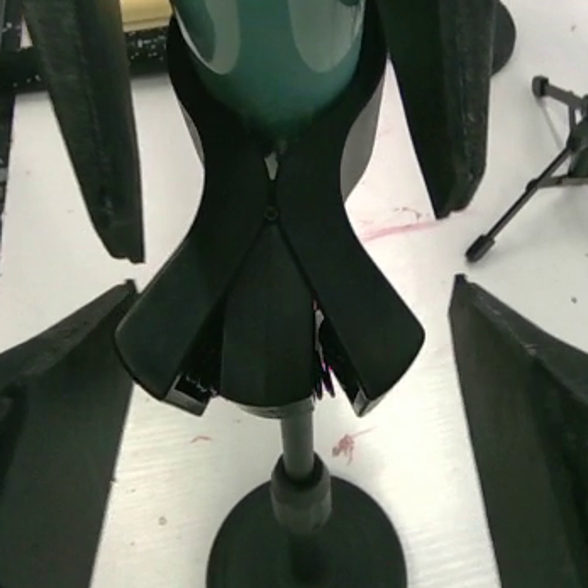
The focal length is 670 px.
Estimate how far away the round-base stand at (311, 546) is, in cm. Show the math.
Actual size ~ 10.7 cm
Opposite edges: (214, 546), (400, 546)
Size in pixels = 400 - 214 = 186 px
Depth = focal length * actual size / size in pixels = 670 * 10.7 / 186 = 38.5 cm
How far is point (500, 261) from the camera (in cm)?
47.3
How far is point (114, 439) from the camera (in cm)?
12.8
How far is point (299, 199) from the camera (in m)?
0.123
